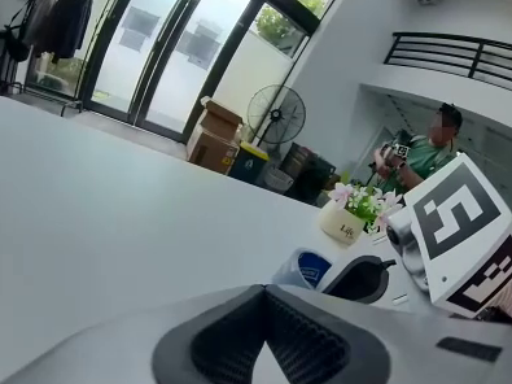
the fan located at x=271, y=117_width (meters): 0.859
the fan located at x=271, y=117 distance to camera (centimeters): 247.3
